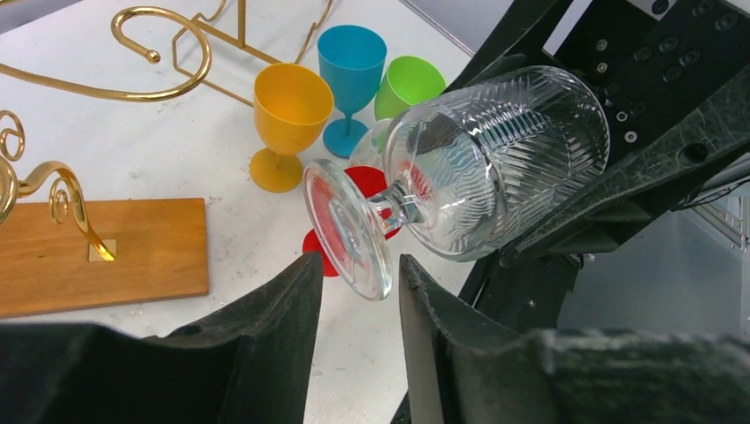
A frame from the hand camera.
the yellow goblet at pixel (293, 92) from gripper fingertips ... 35 cm.
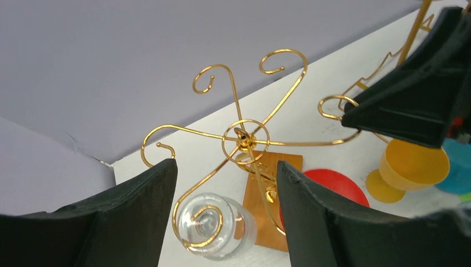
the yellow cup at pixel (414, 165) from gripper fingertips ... 40 cm.
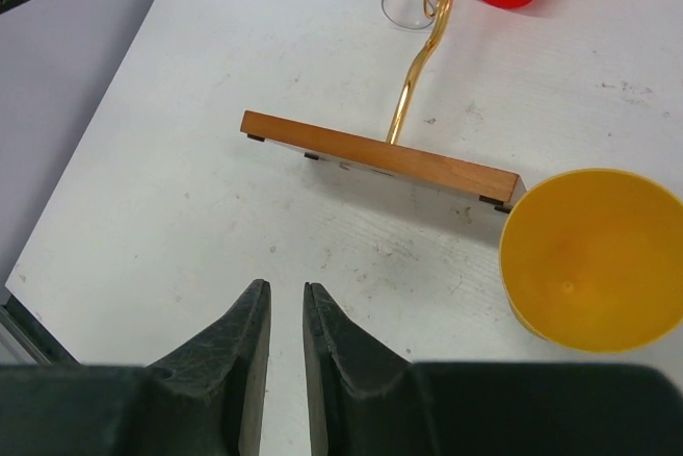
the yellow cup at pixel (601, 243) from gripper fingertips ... 20 cm.
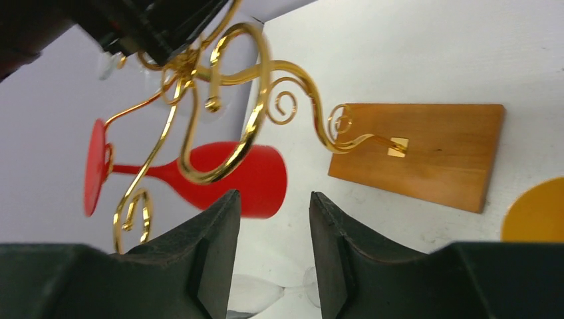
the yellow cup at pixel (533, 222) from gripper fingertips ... 15 cm.
